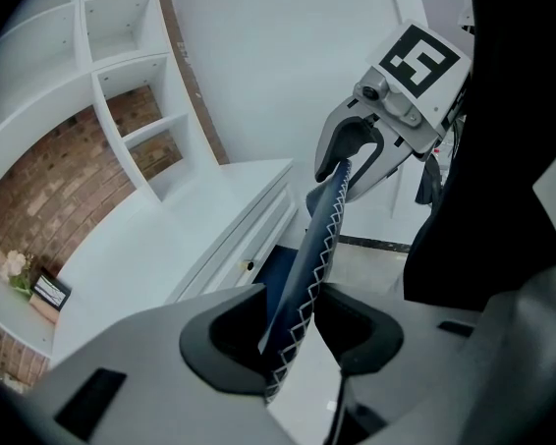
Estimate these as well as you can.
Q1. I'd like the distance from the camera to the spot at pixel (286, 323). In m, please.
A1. roughly 0.088 m

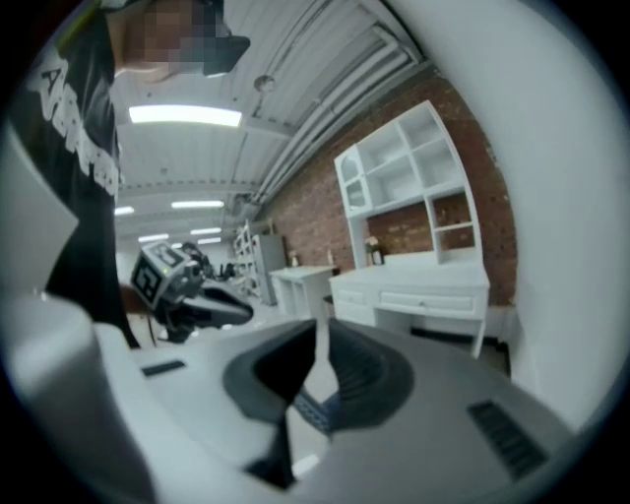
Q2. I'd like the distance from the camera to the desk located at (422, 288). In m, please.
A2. roughly 0.630 m

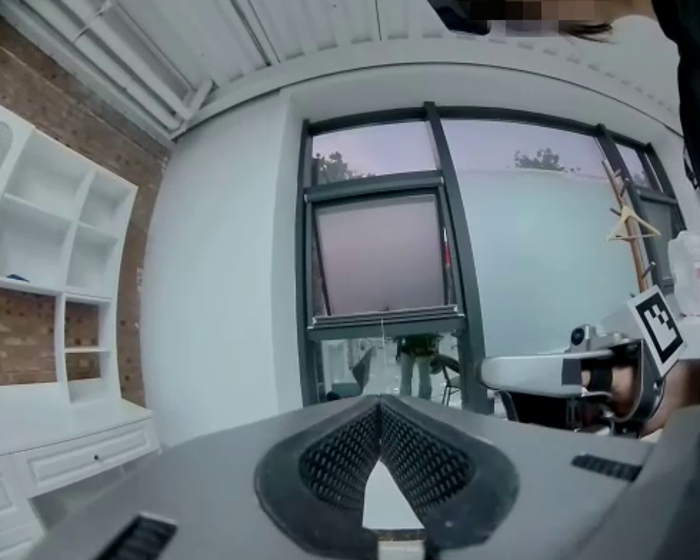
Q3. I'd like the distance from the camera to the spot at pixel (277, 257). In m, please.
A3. roughly 1.063 m

